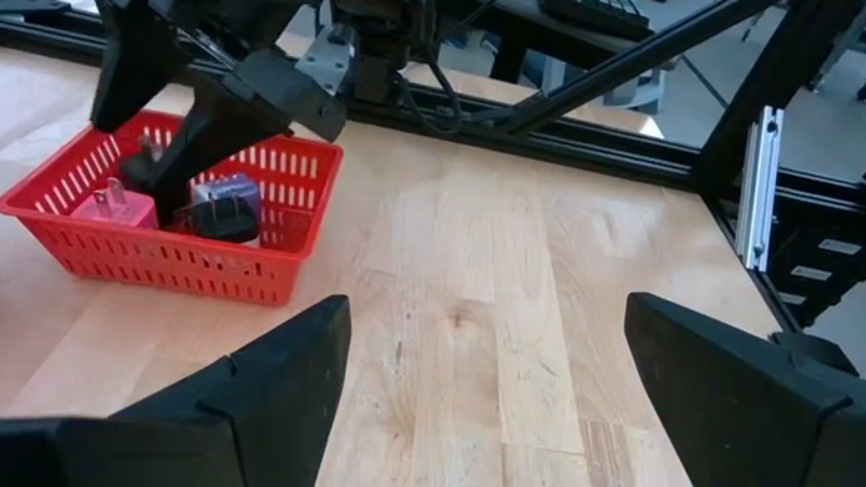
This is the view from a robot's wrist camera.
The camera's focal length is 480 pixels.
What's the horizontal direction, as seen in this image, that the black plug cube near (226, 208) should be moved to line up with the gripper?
right

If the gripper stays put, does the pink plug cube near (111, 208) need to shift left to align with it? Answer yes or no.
no

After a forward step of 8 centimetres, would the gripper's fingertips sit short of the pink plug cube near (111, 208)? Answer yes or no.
yes

